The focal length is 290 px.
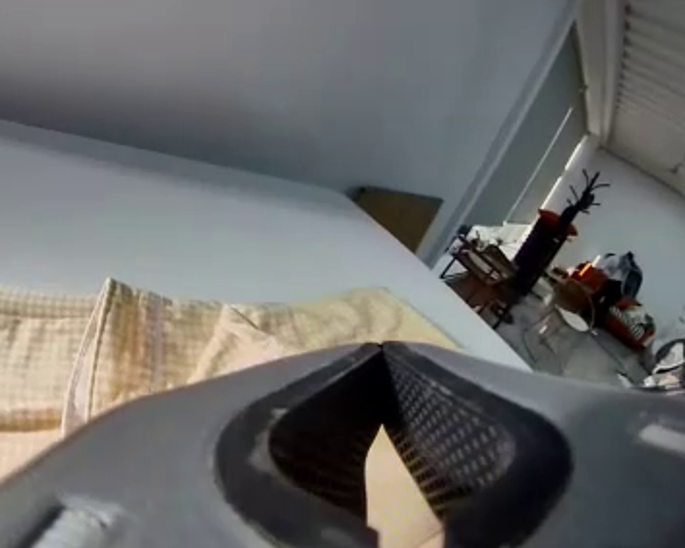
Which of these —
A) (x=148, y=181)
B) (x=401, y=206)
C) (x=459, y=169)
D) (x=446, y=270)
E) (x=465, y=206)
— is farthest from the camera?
(x=446, y=270)

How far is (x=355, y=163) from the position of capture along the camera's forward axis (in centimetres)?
81.9

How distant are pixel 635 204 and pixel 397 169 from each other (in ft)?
16.435

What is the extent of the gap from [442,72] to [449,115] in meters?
0.196

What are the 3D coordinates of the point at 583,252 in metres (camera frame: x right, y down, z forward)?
(3.943, -0.162, 3.914)

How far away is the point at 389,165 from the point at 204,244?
2.490 ft

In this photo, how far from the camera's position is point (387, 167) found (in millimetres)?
918

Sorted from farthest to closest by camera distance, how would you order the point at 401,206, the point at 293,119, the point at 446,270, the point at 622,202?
the point at 622,202 → the point at 446,270 → the point at 401,206 → the point at 293,119

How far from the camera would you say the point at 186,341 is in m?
0.211

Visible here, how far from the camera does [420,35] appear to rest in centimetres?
60.5

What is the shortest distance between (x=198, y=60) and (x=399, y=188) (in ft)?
2.594

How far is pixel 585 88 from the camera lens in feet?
6.609

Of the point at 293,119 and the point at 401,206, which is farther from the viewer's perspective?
the point at 401,206

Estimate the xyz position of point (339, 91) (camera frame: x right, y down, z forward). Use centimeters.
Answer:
(-1.7, -43.7, 61.8)

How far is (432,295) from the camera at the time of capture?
0.417m

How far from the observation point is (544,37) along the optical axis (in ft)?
2.990

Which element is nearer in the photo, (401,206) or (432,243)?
(401,206)

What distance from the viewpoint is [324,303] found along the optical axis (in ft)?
1.023

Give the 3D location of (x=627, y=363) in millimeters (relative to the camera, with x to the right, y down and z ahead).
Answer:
(4162, 1624, 3283)

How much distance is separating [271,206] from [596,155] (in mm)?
5524

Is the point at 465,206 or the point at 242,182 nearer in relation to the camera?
the point at 242,182

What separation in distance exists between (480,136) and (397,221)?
0.590m

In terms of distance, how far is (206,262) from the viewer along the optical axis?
0.944ft
